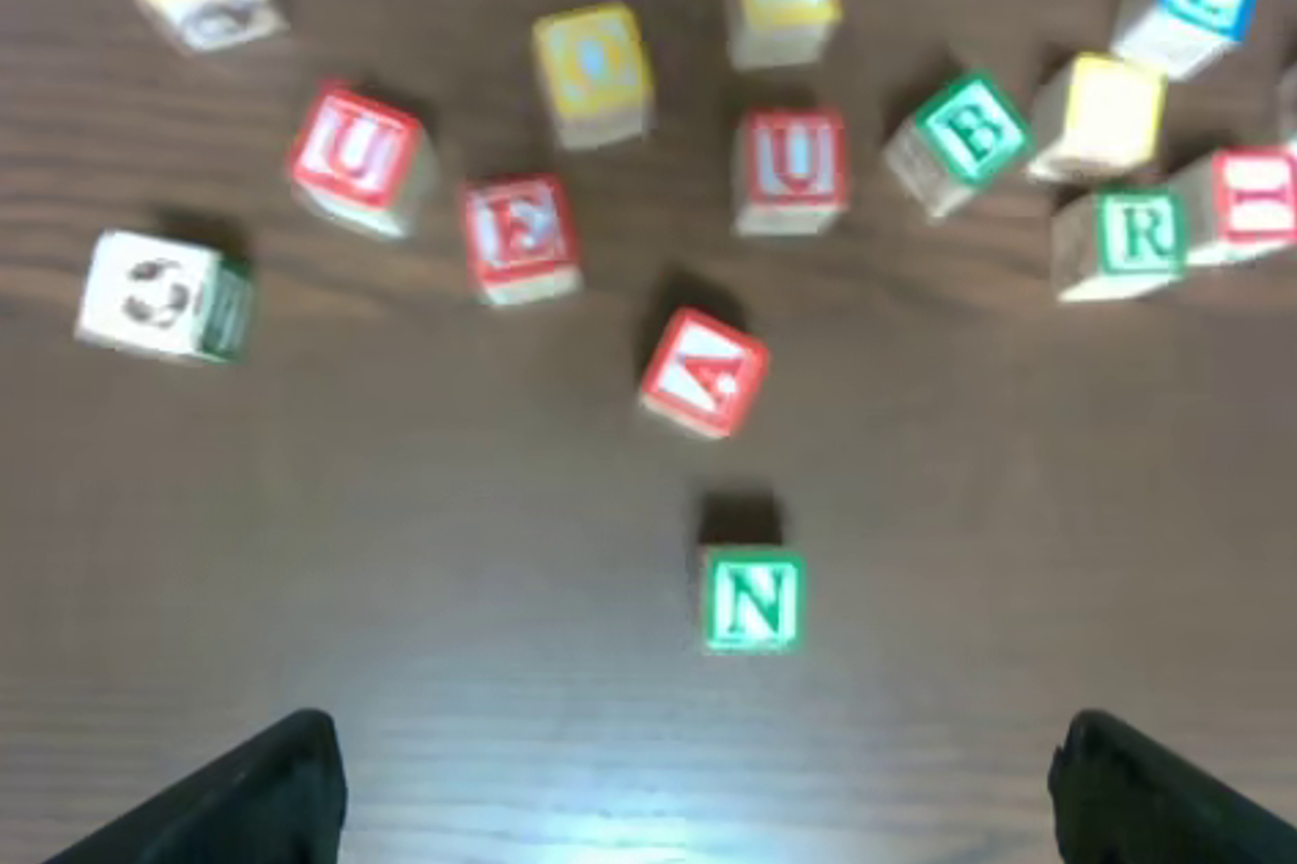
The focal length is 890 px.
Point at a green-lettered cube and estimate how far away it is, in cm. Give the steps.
Location: (963, 141)
Edge pixels: (927, 105), (989, 182)
Apparent span = √((989 − 927)² + (182 − 105)²) = 99 px
True span ≈ 3.1 cm
Distance from the camera = focal length × true span ÷ apparent span = 890 × 3.1 ÷ 99 = 27.9 cm
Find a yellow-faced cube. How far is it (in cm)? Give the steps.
Location: (1098, 108)
Edge pixels: (1031, 113), (1157, 123)
Apparent span = √((1157 − 1031)² + (123 − 113)²) = 126 px
True span ≈ 4.0 cm
Distance from the camera = focal length × true span ÷ apparent span = 890 × 4.0 ÷ 126 = 28.3 cm
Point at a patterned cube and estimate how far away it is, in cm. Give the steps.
Location: (585, 39)
Edge pixels: (543, 89), (644, 64)
Apparent span = √((644 − 543)² + (89 − 64)²) = 104 px
True span ≈ 3.2 cm
Distance from the camera = focal length × true span ÷ apparent span = 890 × 3.2 ÷ 104 = 27.4 cm
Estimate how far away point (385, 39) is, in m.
0.295
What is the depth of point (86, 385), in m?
0.280
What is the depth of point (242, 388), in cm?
28.5
